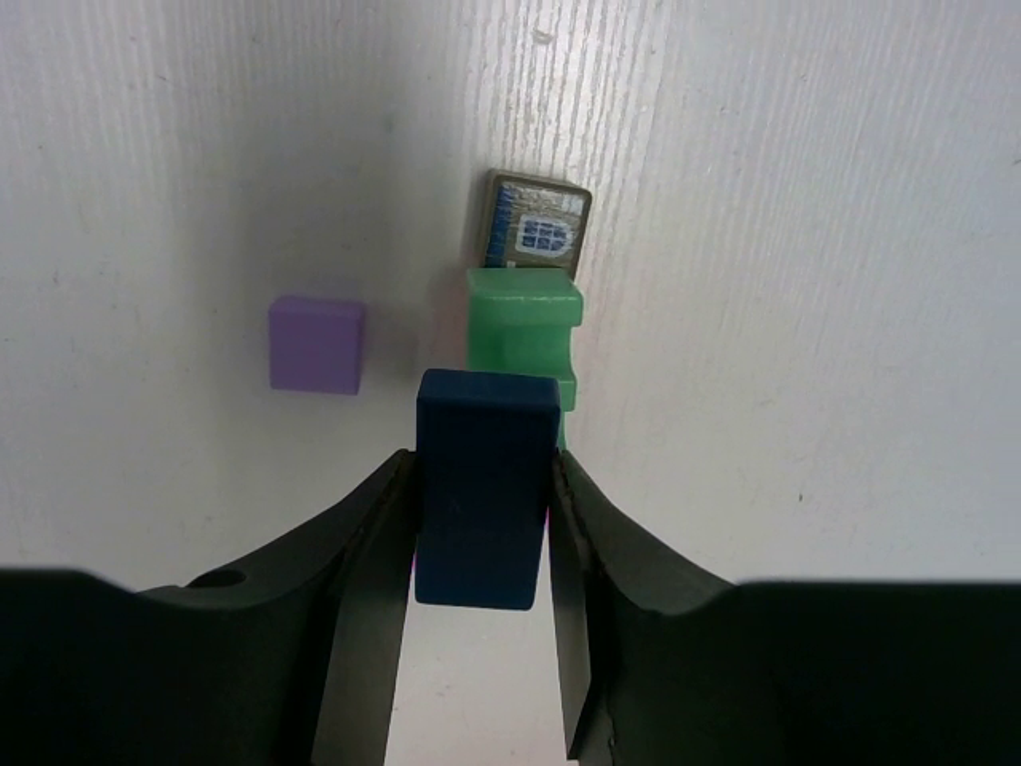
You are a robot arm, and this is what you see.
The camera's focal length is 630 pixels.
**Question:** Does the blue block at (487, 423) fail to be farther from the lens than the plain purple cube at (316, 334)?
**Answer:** yes

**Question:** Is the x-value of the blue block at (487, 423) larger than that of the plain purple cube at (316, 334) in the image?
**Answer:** yes

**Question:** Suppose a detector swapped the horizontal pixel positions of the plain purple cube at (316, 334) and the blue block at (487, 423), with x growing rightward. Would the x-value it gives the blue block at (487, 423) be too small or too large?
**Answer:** too small

